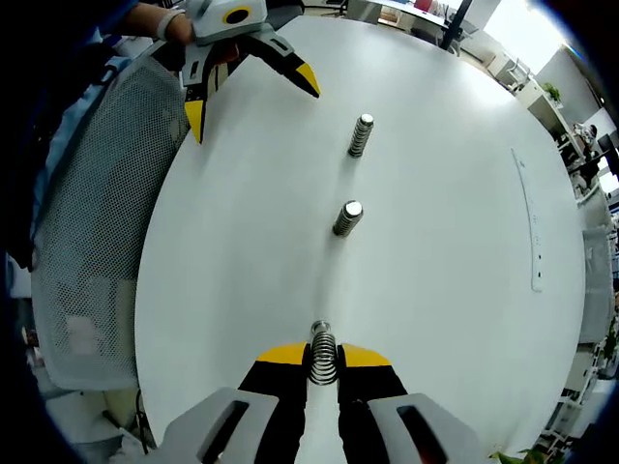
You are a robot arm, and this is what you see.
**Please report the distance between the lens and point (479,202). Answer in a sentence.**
The distance between the lens and point (479,202) is 21.0 centimeters.

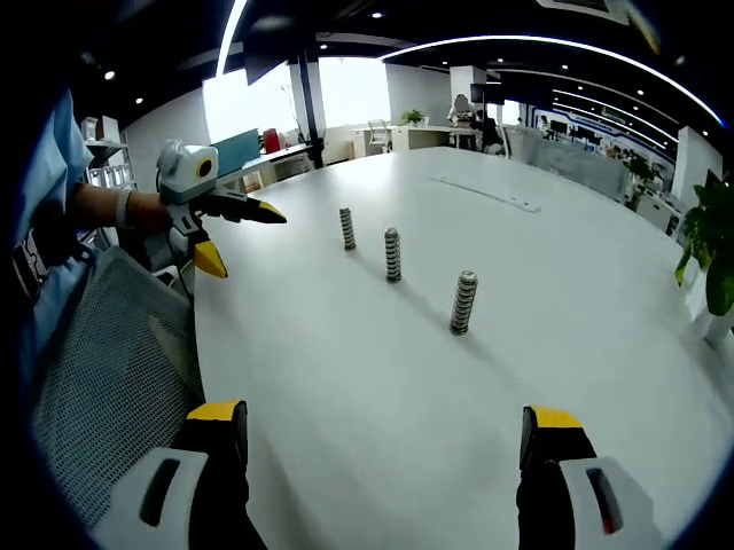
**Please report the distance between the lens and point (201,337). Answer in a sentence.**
The distance between the lens and point (201,337) is 21.8 centimeters.

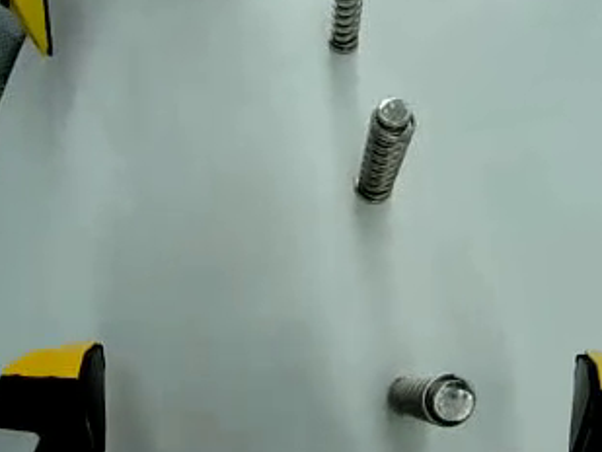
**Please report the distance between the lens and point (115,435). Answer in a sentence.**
The distance between the lens and point (115,435) is 14.6 centimeters.

